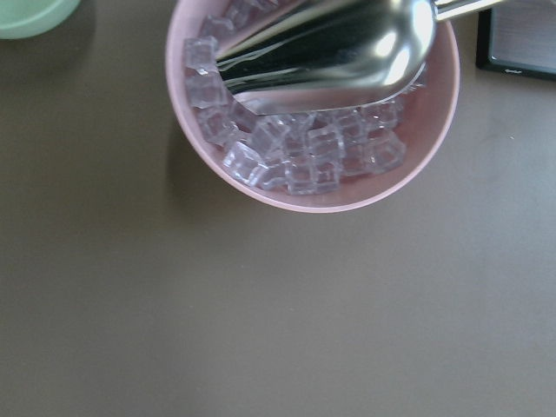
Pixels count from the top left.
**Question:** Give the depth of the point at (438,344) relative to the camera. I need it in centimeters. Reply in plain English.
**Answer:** Along the camera's viewing axis, the point at (438,344) is 36.9 centimeters out.

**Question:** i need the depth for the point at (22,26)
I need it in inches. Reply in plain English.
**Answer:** Along the camera's viewing axis, the point at (22,26) is 11.4 inches out.

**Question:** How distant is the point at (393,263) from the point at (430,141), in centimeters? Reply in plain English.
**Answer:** Between the point at (430,141) and the point at (393,263), the distance is 12.7 centimeters.

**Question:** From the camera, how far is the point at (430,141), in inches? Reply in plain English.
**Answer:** The z-distance from the camera to the point at (430,141) is 11.3 inches.

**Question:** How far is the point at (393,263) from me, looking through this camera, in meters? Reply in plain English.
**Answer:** The distance between the lens and the point at (393,263) is 0.365 meters.

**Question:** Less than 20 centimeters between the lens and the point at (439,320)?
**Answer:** no

